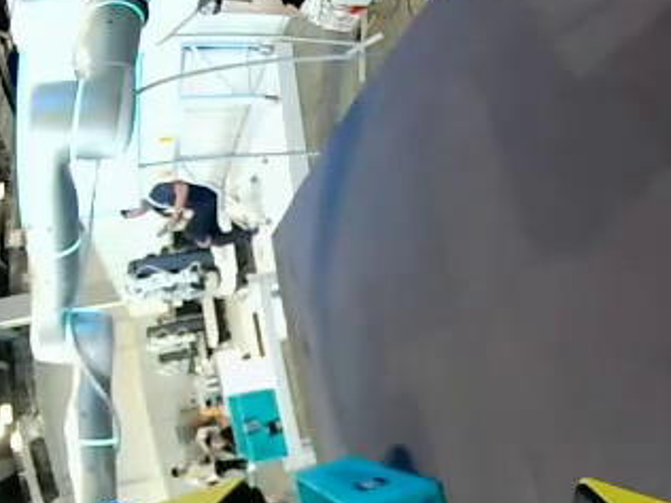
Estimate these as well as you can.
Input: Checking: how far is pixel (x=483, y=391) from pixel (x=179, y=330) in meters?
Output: ~5.95 m
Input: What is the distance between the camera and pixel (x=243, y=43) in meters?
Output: ~3.47 m
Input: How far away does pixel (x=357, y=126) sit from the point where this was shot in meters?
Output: ~0.77 m
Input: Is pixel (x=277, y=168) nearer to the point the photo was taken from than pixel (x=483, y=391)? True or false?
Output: False
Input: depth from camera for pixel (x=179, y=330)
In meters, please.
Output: ~5.89 m
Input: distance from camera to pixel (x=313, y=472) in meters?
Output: ~0.84 m
